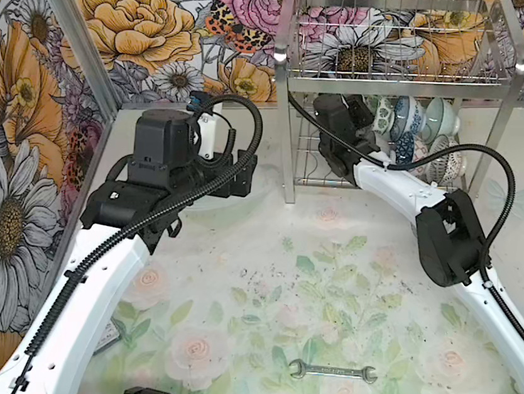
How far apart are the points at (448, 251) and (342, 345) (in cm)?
29.1
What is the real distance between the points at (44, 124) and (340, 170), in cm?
61.1
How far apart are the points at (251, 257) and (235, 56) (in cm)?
48.2
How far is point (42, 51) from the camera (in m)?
0.96
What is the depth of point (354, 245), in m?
0.98
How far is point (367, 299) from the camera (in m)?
0.91
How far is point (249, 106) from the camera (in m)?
0.60
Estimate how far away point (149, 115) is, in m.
0.57
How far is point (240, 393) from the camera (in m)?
0.80
